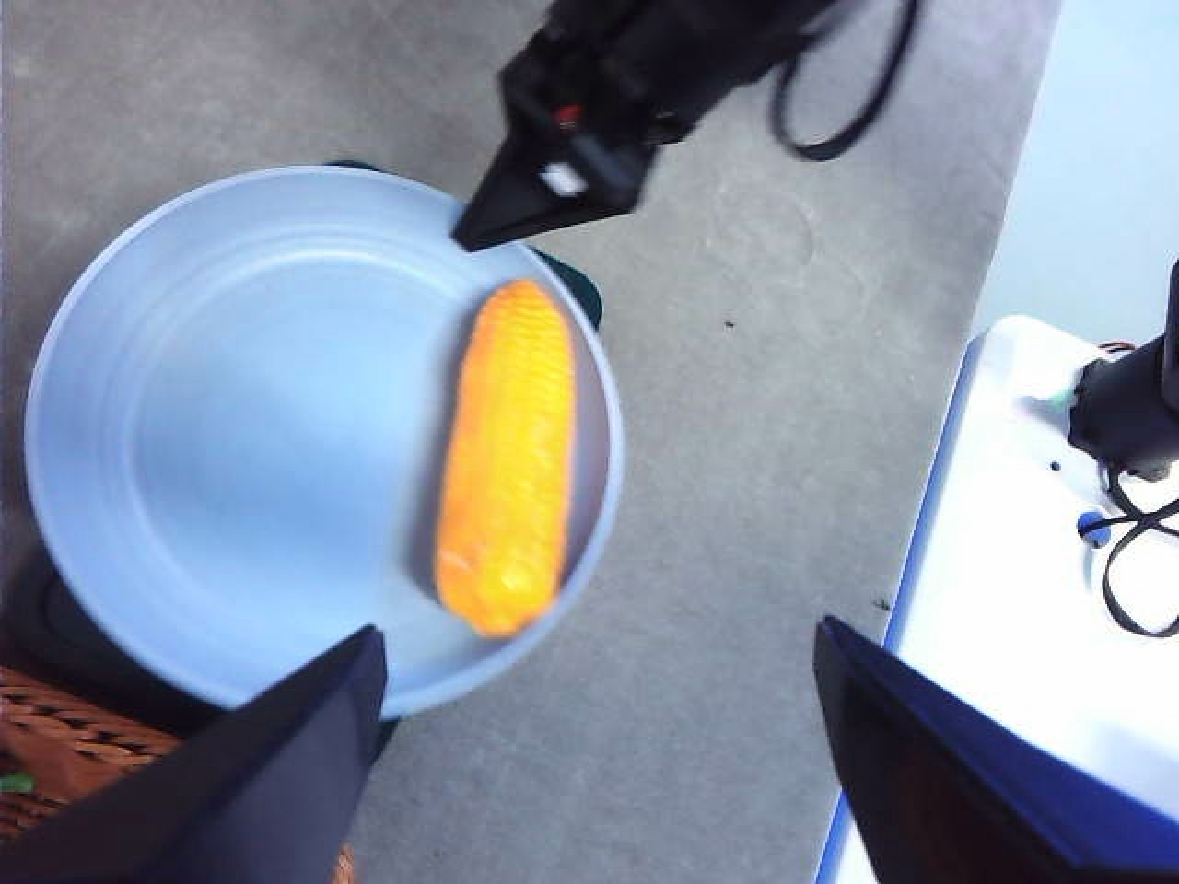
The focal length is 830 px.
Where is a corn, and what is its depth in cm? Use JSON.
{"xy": [509, 459], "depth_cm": 31.8}
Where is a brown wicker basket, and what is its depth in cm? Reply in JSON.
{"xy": [100, 744], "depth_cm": 28.3}
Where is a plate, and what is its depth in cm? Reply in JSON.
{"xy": [244, 387], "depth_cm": 32.9}
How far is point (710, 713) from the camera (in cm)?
38.6
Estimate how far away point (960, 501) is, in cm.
44.1
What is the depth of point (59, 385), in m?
0.287
